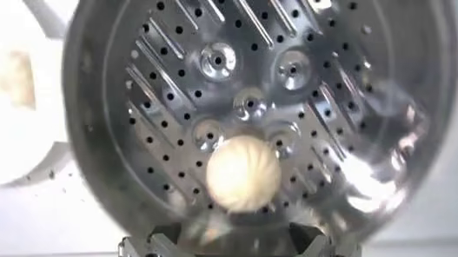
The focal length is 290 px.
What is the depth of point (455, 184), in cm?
51.7
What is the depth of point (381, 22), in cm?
24.8
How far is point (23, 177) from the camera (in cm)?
44.7
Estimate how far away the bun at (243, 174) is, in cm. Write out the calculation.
True size ≈ 7.6 cm
Edges: (243, 135), (243, 212)
Size in pixels = 212 − 135 = 77 px
Depth = focal length × true size / size in pixels = 290 × 7.6 / 77 = 28.6 cm
